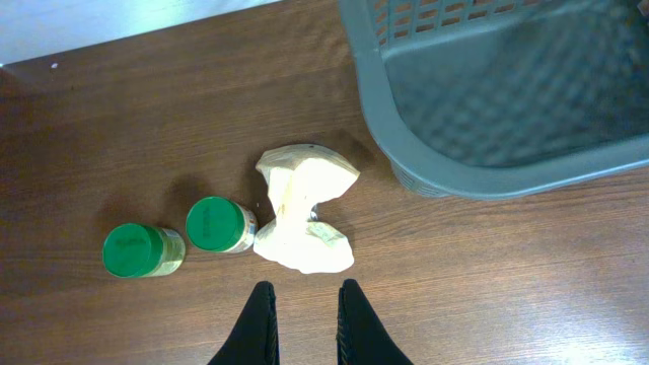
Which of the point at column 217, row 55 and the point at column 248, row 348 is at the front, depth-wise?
point at column 248, row 348

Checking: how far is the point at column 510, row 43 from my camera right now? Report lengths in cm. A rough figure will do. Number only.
47

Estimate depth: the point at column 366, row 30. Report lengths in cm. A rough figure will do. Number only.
21

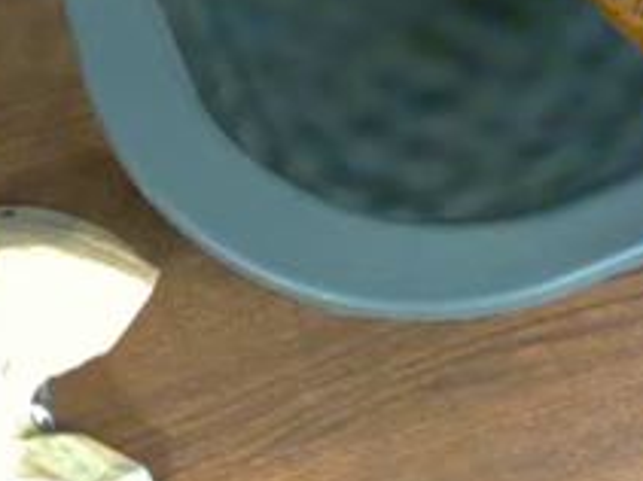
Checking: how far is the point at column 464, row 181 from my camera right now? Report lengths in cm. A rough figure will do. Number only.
47

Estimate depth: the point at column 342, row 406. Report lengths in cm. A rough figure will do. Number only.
46

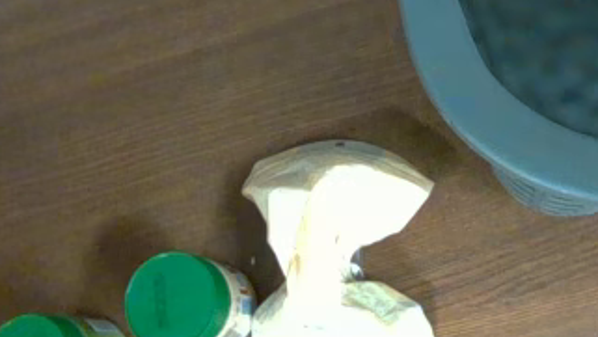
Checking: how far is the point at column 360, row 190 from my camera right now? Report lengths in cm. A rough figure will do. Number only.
41

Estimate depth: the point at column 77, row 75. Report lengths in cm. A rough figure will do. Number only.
58

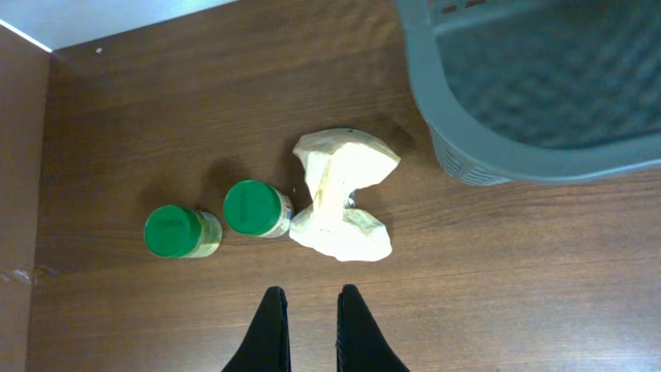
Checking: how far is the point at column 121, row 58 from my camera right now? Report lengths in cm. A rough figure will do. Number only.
60

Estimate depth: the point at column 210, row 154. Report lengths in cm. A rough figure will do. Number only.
52

